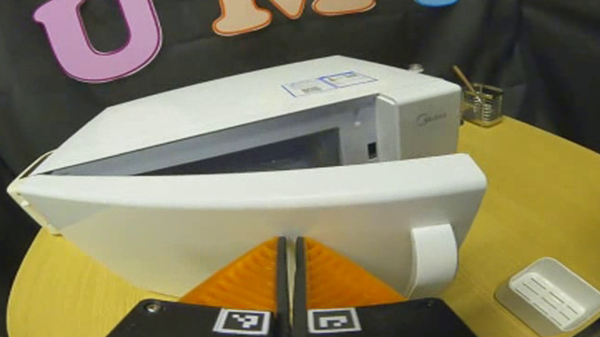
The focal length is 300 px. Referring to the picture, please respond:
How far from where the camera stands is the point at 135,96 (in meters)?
0.542

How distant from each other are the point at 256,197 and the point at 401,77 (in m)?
0.220

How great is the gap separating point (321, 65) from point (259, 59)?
25.9cm

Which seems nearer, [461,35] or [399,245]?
[399,245]

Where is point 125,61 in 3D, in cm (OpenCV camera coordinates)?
(-35.5, -23.7, 49.2)

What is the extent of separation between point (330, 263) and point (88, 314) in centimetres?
40.9

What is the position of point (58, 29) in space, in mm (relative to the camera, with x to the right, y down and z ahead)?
(-503, -305, 396)

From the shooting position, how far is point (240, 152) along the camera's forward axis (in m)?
0.236

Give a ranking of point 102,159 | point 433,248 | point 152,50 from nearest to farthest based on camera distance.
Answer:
point 433,248
point 102,159
point 152,50

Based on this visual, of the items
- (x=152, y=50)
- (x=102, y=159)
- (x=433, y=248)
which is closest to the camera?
(x=433, y=248)

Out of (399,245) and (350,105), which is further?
(350,105)

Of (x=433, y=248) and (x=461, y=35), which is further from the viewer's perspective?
(x=461, y=35)

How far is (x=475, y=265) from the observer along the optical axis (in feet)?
0.969

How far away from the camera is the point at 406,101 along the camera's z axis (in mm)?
226

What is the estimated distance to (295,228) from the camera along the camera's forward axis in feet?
0.488

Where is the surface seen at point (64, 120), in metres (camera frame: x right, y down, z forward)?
(-0.531, -0.102, 0.509)

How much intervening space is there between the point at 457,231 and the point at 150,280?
245 mm

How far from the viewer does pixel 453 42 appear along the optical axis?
2.099 feet

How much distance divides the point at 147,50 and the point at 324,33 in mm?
380

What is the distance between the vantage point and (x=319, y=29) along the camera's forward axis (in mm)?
570

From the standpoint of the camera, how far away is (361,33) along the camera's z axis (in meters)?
0.599

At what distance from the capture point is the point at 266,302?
0.094 m

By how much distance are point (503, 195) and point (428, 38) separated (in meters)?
0.495
